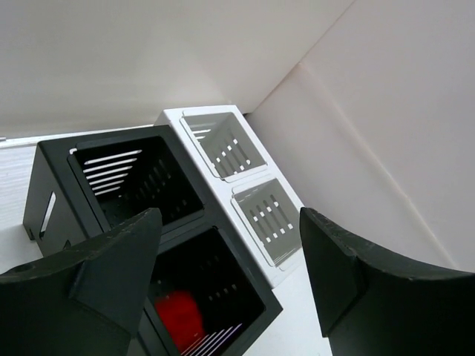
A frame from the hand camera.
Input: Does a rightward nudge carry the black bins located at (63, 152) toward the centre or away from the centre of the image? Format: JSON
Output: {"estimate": "toward the centre"}
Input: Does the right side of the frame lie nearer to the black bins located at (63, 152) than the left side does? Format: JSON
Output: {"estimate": "no"}
